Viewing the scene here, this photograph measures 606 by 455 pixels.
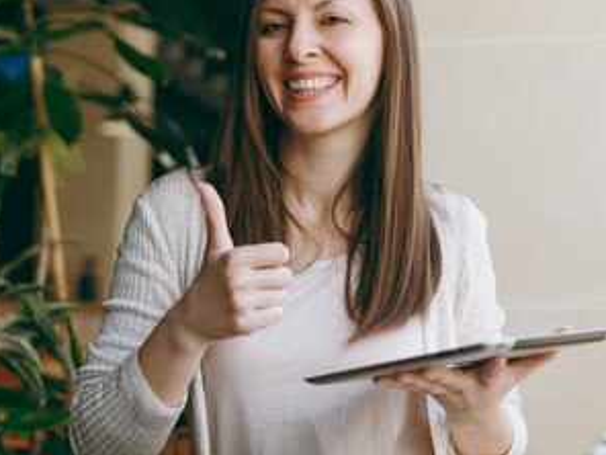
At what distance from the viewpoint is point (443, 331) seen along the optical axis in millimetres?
1626

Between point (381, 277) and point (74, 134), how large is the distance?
4.36 feet

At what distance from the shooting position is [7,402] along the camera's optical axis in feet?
8.55

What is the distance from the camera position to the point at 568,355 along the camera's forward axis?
88.2 inches

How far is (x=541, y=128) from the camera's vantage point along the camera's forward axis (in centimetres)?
228

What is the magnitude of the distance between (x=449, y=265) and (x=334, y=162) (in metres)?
0.22

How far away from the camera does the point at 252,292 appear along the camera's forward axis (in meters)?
1.16

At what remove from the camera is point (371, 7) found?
1.67 m

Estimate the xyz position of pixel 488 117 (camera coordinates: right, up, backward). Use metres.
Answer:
(0.37, 0.22, -2.31)

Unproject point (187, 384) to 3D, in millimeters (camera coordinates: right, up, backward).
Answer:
(-130, -176, -1342)

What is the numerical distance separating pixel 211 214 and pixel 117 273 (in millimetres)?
375

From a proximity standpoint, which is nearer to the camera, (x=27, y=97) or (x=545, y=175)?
(x=545, y=175)

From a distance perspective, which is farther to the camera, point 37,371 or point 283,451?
point 37,371

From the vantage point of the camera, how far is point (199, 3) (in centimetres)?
1106

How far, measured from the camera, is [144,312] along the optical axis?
1.52m

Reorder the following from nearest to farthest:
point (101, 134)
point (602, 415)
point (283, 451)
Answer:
point (283, 451) → point (602, 415) → point (101, 134)

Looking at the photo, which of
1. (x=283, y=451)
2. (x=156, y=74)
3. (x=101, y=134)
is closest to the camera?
(x=283, y=451)

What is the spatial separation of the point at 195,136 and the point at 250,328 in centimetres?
1277

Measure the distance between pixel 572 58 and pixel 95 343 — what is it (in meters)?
1.22

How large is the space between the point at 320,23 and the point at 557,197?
827mm

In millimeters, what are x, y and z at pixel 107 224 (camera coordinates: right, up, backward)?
(-1390, 24, -8402)

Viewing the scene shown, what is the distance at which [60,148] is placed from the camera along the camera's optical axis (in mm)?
2877
